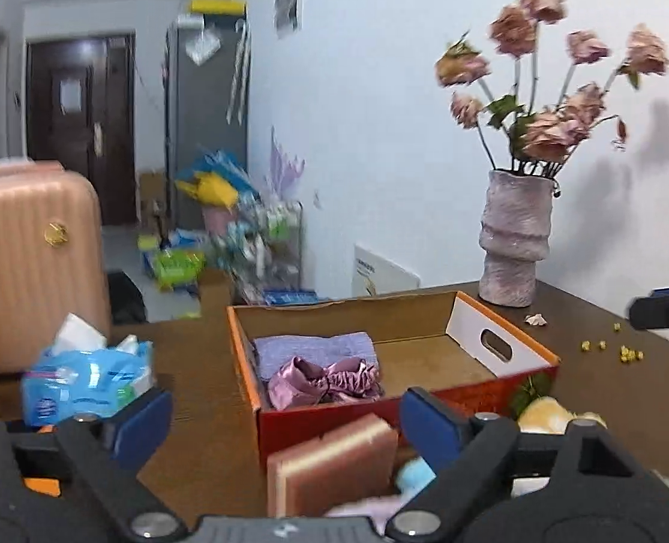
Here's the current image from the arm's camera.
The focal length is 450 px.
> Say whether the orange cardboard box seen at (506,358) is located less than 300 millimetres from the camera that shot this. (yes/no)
No.
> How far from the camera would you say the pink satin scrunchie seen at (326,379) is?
Around 45.4 centimetres.
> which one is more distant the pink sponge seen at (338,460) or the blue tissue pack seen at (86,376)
The blue tissue pack.
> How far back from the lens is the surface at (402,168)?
Around 144.4 centimetres.
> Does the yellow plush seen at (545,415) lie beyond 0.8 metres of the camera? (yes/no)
No.
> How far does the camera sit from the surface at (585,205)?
Around 83.2 centimetres.
